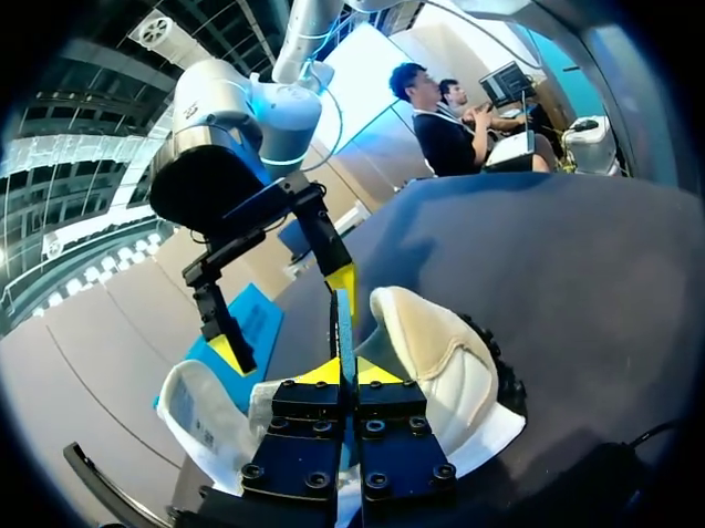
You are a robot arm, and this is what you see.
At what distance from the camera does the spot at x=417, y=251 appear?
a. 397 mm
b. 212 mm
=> a. 397 mm
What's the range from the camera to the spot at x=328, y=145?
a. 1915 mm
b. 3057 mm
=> a. 1915 mm
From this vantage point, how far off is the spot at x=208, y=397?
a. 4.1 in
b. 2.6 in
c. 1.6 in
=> a. 4.1 in
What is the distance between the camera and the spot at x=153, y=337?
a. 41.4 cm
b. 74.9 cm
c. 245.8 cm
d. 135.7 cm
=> d. 135.7 cm
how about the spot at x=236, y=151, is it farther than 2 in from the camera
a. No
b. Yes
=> b. Yes
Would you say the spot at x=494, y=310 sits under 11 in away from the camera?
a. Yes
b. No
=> a. Yes
